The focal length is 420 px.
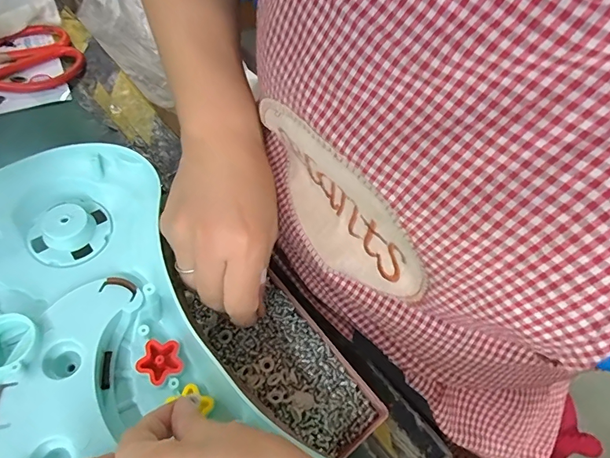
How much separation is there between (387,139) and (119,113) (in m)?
0.328

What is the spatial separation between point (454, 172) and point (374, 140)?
3.2 centimetres

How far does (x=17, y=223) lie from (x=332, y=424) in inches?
9.58

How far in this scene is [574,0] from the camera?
12.0 cm

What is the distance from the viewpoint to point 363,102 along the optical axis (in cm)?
16.8

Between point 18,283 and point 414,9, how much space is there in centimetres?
26.9

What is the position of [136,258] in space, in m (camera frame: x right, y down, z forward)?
(-0.110, 0.019, 0.267)

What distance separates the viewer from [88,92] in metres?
0.408

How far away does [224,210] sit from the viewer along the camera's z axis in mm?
224

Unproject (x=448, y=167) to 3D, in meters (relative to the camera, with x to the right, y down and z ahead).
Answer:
(0.052, -0.023, 0.157)

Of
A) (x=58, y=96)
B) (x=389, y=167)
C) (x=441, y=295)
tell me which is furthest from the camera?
(x=58, y=96)

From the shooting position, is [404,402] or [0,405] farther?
[404,402]

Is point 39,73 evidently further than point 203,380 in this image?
Yes

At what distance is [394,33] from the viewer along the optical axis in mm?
152

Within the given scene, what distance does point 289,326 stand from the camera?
0.303m

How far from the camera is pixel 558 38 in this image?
0.410 feet

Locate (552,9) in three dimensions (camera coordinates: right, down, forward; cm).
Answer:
(7.1, -6.4, 12.4)

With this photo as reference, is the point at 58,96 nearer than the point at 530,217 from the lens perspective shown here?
No

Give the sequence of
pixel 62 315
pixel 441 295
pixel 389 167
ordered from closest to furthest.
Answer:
1. pixel 389 167
2. pixel 441 295
3. pixel 62 315

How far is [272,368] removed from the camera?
28.1cm

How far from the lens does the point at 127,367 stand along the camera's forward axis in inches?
9.92

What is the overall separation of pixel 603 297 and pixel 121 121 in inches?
15.46

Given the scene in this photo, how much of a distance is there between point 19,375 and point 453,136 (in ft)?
0.803
